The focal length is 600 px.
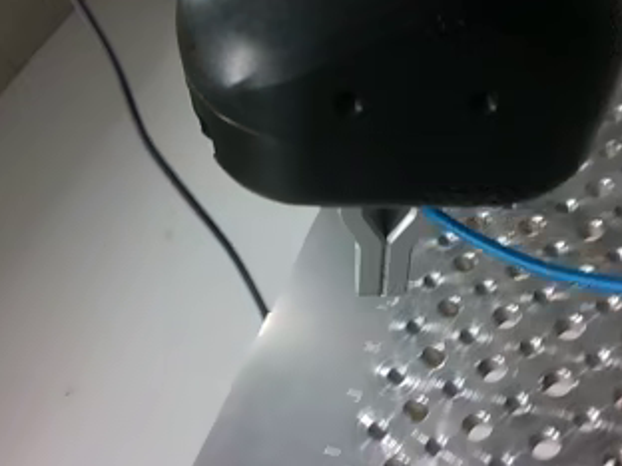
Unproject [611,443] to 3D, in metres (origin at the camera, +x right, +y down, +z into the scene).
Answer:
(0.085, 0.059, 0.166)

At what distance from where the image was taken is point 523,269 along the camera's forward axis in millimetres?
211

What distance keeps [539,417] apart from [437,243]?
78 mm

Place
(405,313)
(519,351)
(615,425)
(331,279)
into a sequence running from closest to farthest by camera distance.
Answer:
(615,425)
(519,351)
(405,313)
(331,279)

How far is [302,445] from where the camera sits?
0.203m

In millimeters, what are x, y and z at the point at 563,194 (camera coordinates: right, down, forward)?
(95, -15, 224)

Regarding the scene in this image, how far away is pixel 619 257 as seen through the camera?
20.0 centimetres

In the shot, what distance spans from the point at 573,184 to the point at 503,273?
0.046 m

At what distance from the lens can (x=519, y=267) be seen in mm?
213

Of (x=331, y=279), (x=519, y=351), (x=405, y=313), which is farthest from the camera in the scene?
(x=331, y=279)

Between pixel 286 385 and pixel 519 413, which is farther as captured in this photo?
pixel 286 385

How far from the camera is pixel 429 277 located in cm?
22.6

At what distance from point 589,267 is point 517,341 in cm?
3.6

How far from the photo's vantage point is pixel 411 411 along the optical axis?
196mm

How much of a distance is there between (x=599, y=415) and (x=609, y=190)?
86 mm

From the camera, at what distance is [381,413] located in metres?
0.199

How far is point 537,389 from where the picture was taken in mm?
184

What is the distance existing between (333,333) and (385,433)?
4.5 centimetres

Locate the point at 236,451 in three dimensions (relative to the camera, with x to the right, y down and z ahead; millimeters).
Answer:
(-26, 77, 212)

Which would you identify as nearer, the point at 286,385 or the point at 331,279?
the point at 286,385

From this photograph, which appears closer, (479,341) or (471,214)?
(479,341)

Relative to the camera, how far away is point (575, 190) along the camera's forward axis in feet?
0.734
